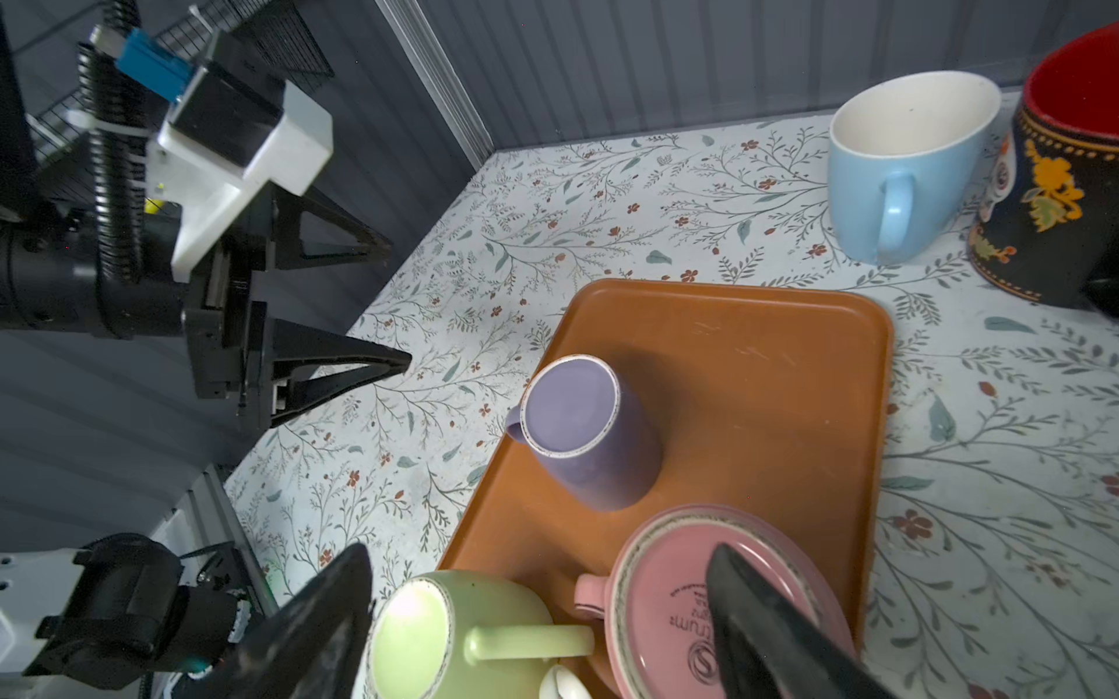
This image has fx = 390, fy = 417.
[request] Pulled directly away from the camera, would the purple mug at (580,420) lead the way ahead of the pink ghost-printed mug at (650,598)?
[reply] yes
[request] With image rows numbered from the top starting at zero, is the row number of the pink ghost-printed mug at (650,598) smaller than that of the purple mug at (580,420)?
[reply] no
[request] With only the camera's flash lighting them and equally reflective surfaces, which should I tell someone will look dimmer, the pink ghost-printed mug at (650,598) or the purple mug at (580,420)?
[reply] the purple mug
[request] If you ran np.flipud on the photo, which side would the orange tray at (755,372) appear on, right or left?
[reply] right
